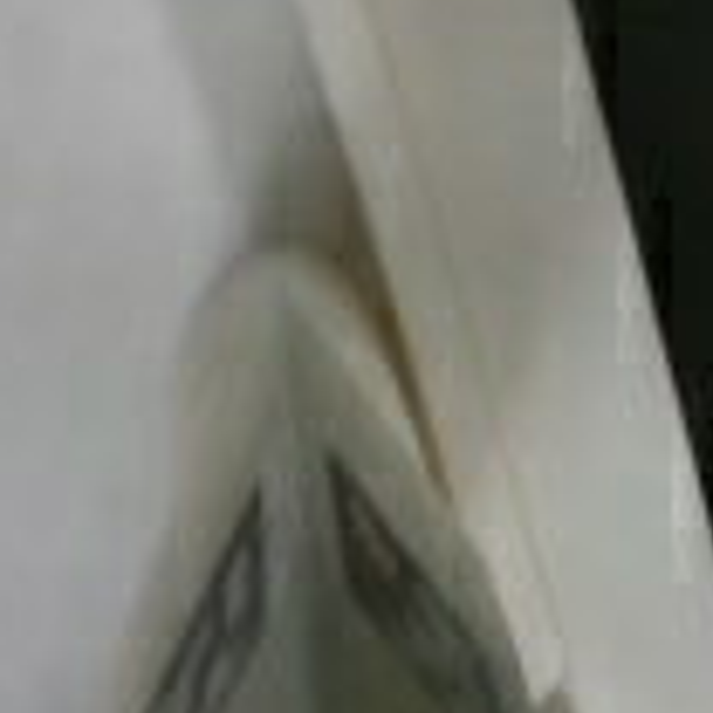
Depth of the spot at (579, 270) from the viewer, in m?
Measured from the camera, the spot at (579, 270) is 0.131 metres away.
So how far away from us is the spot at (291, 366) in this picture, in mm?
The estimated depth of the spot at (291, 366) from the camera is 106 millimetres.
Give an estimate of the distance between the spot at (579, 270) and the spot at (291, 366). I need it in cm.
Measured in 3D, the distance from the spot at (579, 270) to the spot at (291, 366) is 4.2 centimetres.
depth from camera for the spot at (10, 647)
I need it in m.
The spot at (10, 647) sits 0.154 metres from the camera.
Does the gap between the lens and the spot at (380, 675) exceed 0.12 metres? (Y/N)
N
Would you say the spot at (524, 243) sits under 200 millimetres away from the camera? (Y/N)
Y
